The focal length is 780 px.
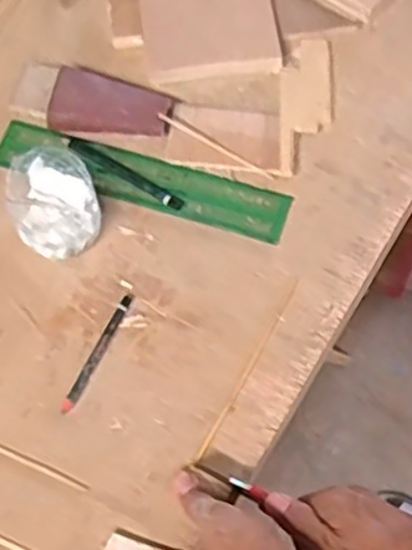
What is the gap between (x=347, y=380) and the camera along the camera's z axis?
138.9 centimetres

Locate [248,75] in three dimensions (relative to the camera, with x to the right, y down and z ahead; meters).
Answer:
(0.038, -0.171, 0.705)

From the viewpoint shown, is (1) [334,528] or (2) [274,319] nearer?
(1) [334,528]

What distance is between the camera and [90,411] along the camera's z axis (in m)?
0.589

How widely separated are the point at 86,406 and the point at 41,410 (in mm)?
34

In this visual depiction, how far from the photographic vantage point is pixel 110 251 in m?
0.648

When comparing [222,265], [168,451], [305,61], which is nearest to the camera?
[168,451]

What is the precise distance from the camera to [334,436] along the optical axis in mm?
1347

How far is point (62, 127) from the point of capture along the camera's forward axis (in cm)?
68.8

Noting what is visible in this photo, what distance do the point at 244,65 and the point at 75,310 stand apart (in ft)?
0.857

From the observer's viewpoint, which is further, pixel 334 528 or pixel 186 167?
pixel 186 167

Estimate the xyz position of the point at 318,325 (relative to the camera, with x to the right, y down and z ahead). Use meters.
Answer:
(0.088, 0.040, 0.612)

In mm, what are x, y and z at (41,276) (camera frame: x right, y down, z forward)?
(-131, 3, 641)

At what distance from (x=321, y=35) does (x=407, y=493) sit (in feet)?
2.870

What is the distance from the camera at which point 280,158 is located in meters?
0.671

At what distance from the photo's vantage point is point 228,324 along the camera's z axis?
0.615m

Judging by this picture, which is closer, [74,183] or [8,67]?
[74,183]

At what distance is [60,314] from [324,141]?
0.869 ft

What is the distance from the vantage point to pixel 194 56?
0.708 metres

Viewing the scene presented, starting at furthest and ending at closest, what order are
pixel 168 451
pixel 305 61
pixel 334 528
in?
1. pixel 305 61
2. pixel 168 451
3. pixel 334 528

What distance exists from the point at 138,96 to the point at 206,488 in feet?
1.086

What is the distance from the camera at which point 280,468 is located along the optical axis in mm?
1304

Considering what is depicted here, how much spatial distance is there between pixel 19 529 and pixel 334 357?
2.992ft
